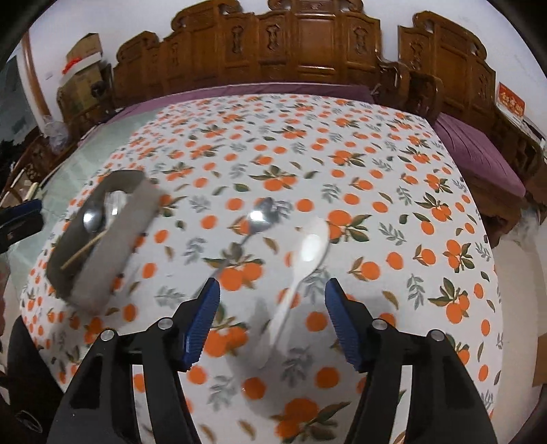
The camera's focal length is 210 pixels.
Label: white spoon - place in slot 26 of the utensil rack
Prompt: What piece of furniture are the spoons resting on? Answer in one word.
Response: Table

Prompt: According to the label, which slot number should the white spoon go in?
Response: Slot 26

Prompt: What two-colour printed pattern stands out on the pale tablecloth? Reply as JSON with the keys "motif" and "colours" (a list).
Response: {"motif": "fruit and leaves", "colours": ["orange", "green"]}

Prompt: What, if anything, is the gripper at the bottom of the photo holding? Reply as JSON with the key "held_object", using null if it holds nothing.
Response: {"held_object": null}

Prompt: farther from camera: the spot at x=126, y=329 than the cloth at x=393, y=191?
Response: No

